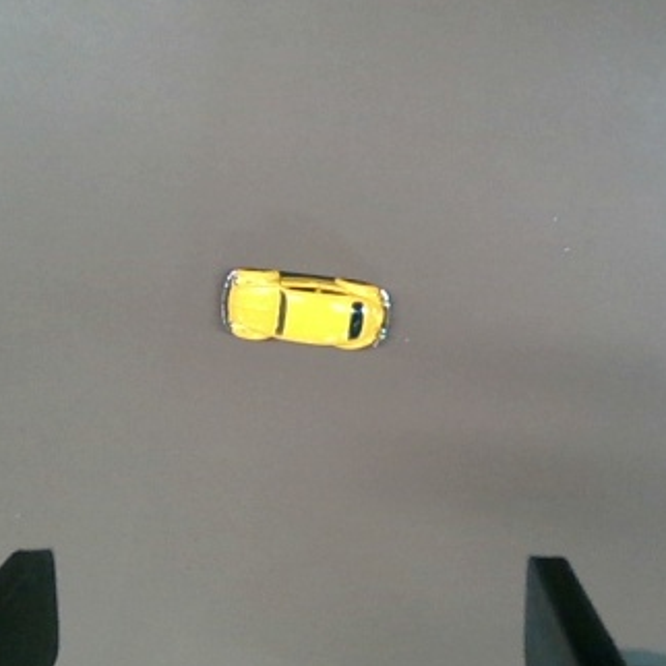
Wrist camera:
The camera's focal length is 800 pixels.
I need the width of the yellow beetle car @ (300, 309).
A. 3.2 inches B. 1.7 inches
B.

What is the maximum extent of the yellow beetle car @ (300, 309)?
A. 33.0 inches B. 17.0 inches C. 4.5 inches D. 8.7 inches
C.

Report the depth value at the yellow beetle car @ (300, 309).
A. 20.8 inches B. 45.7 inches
A.

